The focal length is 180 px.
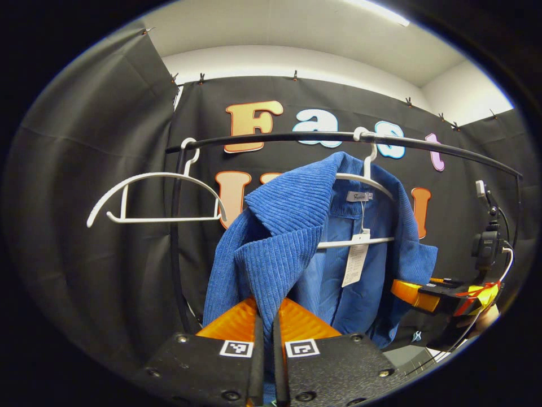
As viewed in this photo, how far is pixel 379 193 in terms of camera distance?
0.246m

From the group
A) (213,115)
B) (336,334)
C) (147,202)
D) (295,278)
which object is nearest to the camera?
(336,334)

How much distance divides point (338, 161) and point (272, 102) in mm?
731

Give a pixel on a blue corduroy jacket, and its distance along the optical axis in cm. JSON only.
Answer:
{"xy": [276, 237], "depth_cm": 12.6}

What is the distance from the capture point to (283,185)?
0.164m

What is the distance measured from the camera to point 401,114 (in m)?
0.672

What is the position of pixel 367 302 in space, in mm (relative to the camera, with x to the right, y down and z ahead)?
(166, 192, 235)

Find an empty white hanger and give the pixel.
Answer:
(158, 191)

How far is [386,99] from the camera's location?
0.694m

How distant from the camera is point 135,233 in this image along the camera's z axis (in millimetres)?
545

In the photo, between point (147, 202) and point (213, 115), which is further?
point (213, 115)

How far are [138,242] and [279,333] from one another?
723mm

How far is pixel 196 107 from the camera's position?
0.758m

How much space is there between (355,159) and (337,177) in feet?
0.164

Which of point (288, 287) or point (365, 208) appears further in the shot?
point (365, 208)

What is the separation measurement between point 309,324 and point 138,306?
2.568 ft

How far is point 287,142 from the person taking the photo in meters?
0.714

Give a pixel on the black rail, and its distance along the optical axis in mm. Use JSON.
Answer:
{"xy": [276, 136], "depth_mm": 268}

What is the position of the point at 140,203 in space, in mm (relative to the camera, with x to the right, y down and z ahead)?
(-506, -3, 567)

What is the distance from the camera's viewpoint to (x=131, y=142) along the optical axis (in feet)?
1.620
